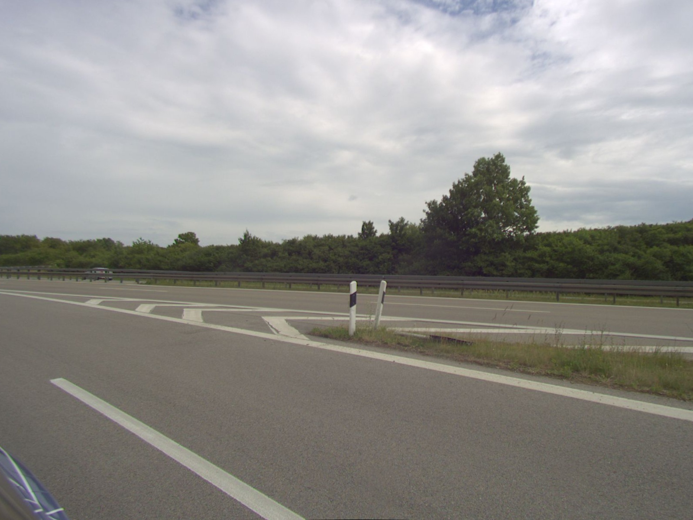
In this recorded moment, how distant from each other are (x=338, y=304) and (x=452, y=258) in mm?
26726

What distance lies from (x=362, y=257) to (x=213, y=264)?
2015cm

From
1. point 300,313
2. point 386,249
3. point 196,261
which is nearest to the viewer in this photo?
point 300,313

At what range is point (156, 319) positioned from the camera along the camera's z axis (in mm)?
11595

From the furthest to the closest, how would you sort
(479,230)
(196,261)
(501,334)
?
(196,261) → (479,230) → (501,334)

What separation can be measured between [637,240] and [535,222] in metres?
7.97

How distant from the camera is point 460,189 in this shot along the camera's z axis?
3980 centimetres

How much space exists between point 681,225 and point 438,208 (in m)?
19.6

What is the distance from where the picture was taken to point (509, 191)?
39.3 meters

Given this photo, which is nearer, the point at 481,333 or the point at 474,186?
the point at 481,333

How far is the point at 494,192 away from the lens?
133 feet

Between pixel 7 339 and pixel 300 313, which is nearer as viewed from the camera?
pixel 7 339

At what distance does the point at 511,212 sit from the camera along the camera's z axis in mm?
37274

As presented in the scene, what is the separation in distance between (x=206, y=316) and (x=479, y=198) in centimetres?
3170

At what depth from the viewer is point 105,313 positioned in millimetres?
12894

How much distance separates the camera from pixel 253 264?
52299 millimetres

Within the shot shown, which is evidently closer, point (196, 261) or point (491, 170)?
point (491, 170)

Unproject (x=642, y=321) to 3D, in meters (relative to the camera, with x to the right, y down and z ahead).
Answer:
(7.48, 1.52, 10.67)

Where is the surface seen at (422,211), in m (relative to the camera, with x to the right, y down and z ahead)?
(7.59, -4.70, 42.58)

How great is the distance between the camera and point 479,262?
3787 cm

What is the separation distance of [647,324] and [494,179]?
1287 inches

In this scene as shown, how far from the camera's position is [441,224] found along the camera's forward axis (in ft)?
143

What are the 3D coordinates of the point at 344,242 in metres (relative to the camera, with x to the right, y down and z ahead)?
(-0.21, -2.00, 49.20)
